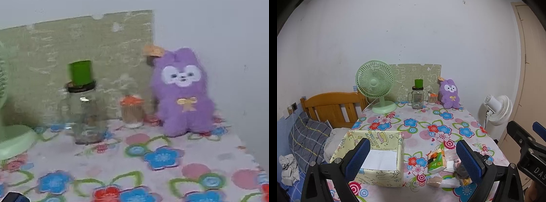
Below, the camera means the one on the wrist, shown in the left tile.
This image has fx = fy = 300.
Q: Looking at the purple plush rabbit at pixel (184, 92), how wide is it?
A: Approx. 133 mm.
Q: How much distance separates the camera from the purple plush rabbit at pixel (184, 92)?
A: Approx. 686 mm.
